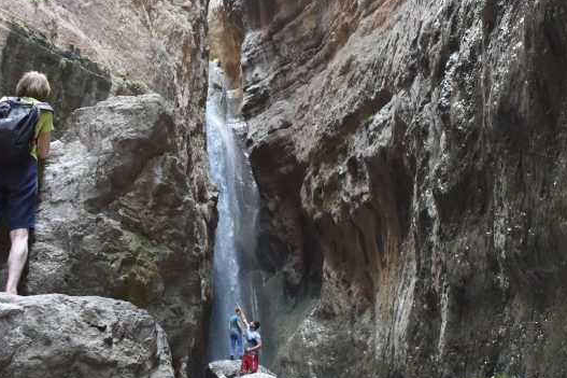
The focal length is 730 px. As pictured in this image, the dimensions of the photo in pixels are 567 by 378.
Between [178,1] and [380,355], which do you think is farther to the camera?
[178,1]

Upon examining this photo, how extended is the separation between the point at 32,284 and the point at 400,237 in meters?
9.07

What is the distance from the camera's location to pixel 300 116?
17846 mm

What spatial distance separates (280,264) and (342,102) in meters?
6.46

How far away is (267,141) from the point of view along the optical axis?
1877 cm

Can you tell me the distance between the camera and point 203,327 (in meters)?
14.3

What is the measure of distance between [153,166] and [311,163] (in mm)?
11942

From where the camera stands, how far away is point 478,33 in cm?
866

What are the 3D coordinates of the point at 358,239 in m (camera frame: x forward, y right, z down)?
(14.88, 1.52, 1.02)

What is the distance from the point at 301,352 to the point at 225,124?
35.1ft

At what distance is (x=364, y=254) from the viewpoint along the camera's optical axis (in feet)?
48.6

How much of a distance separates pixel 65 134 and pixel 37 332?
1.99 meters

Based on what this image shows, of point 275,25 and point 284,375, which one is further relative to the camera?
point 275,25

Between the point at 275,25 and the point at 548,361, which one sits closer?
the point at 548,361

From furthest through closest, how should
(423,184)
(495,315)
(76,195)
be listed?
(423,184), (495,315), (76,195)

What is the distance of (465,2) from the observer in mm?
9462

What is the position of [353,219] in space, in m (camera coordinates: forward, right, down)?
(14.68, 1.39, 0.60)

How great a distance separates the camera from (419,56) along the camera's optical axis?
11.3m

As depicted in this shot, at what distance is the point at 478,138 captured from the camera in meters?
8.71

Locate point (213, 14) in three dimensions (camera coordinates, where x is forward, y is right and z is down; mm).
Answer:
(29158, -2857, -7107)

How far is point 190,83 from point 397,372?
27.0ft

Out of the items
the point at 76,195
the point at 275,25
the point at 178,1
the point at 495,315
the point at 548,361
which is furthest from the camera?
the point at 275,25

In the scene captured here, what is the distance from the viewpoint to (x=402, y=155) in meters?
12.3
